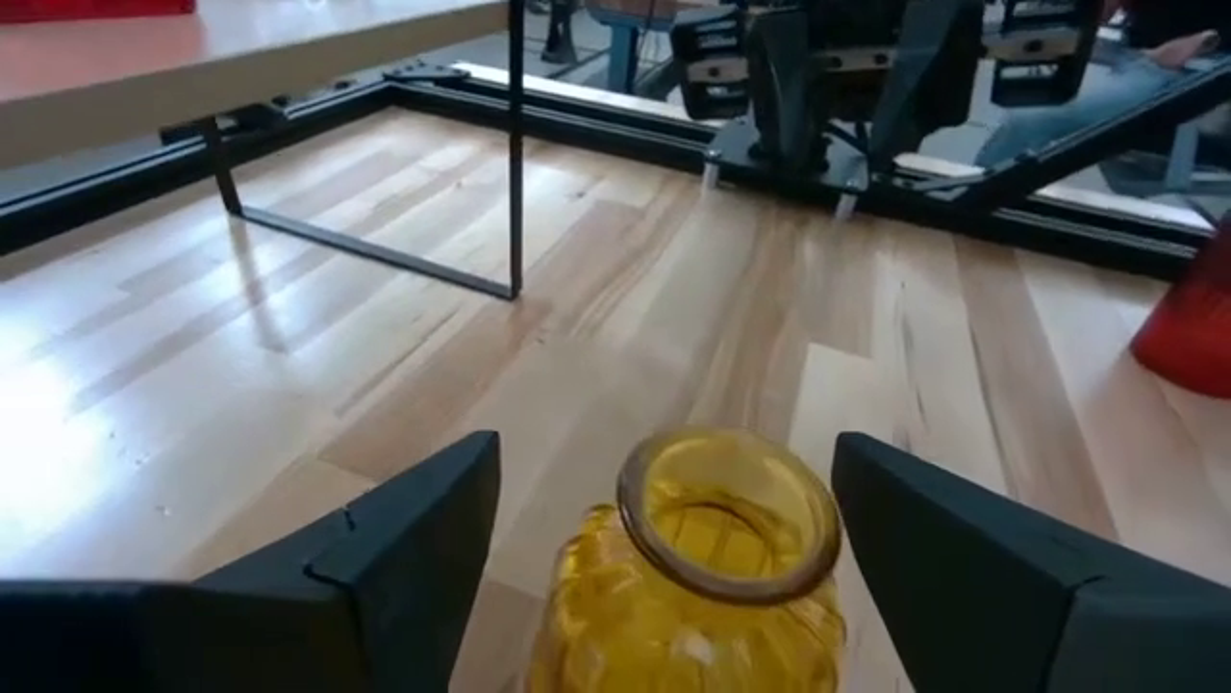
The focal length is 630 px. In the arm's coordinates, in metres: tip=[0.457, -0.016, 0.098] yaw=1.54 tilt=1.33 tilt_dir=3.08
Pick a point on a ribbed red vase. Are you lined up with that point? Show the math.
Ribbed red vase: at (1181, 343)
Going straight down, the gripper lands at: (677, 460)
Gap right in the image ≈ 0.305 m
Gap up in the image ≈ 0.199 m
Image right, in the arm's axes = (cos(yaw), sin(yaw)) = (cos(1.54), sin(1.54)) = (0.031, 1.000)
Image up, in the arm's axes = (-sin(yaw), cos(yaw)) = (-1.000, 0.031)
Move = gap right · image right + gap up · image up = 0.305 · (0.031, 1.000) + 0.199 · (-1.000, 0.031) = (-0.190, 0.311) m
Goal = tip + move = (0.457, -0.016) + (-0.190, 0.311) = (0.267, 0.295) m
Length of the move = √((-0.190)² + 0.311²) = 0.364 m
Lined up (within 0.02 m)? 0.364 ≥ 0.02, so no
